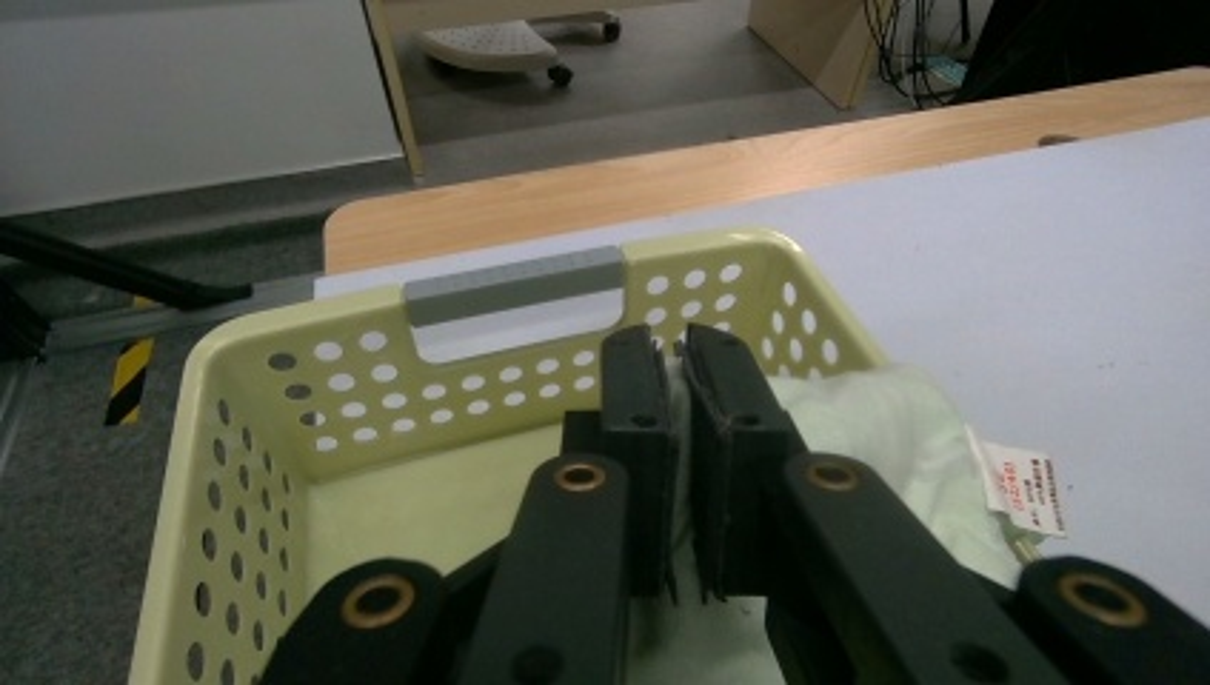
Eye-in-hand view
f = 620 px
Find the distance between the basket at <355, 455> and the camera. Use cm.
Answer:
24.8 cm
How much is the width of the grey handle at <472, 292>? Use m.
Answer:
0.016 m
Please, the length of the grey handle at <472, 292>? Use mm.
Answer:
75 mm
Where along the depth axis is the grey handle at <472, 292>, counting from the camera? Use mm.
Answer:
216 mm
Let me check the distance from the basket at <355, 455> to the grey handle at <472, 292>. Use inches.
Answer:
3.5 in
